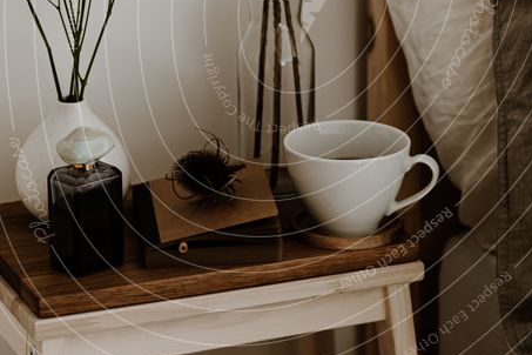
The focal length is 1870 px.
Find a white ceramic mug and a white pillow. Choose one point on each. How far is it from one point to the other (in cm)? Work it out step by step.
White ceramic mug: pixel (352, 173), depth ≈ 163.6 cm
White pillow: pixel (442, 35), depth ≈ 181.2 cm
Difference in the image plane ≈ 15.0 cm
Depth difference = 181.2 − 163.6 = 17.6 cm
Straight-line distance = √(difference in the image plane² + depth difference²) = √(15.0² + 17.6²) = 23.1 cm
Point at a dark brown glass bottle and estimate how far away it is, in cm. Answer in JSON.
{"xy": [85, 207], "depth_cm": 157.6}
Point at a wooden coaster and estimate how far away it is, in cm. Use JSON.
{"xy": [342, 242], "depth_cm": 165.1}
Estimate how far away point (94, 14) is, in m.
1.785
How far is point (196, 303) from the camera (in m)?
1.596
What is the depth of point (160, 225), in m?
1.621
